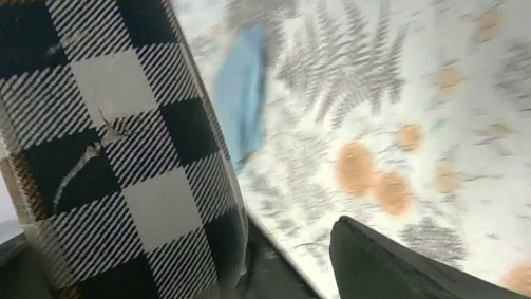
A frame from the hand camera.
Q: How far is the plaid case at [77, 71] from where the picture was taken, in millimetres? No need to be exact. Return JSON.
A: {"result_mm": 106}
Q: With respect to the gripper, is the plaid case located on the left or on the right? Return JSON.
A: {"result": "left"}
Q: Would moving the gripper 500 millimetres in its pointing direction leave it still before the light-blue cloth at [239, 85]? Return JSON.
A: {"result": false}
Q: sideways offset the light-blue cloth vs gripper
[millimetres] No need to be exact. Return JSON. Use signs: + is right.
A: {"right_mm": 41}
